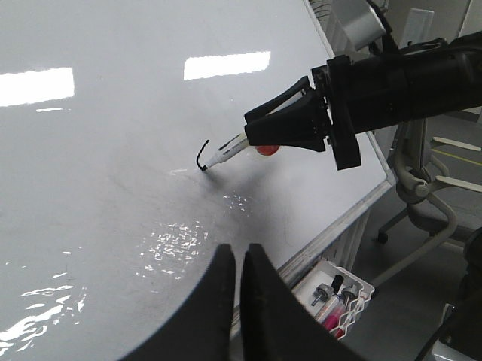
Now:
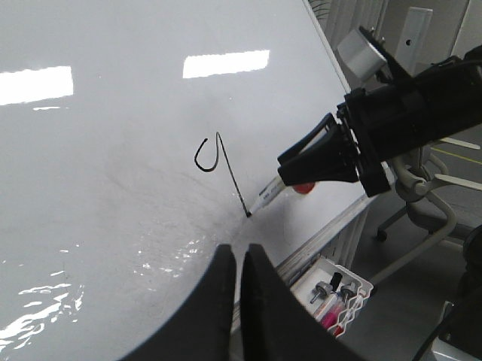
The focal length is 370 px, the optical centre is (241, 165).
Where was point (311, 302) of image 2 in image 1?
[312, 305]
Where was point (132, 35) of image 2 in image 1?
[134, 37]
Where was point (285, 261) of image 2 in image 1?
[287, 263]
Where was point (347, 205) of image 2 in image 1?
[349, 207]
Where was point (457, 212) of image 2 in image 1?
[458, 214]
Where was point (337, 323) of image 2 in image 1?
[339, 326]
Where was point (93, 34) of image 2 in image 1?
[95, 35]
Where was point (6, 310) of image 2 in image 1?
[8, 312]
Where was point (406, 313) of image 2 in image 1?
[407, 315]
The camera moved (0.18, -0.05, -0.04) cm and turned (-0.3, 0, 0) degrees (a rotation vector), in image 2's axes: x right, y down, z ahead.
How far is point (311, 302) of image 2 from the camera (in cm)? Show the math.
Match in image 1: (312, 305)
Lens distortion: small
Corrected for the turn = (312, 305) rotated by (0.3, 0, 0) degrees = (312, 303)
Parallax in x = 312 − 311 = 1 px, too small to triangulate
Estimated depth ≈ 60.8 cm
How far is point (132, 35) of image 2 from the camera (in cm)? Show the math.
Match in image 1: (134, 37)
Lens distortion: small
Corrected for the turn = (134, 37) rotated by (0.3, 0, 0) degrees = (134, 35)
Parallax in x = 134 − 132 = 2 px, too small to triangulate
Estimated depth ≈ 37.9 cm
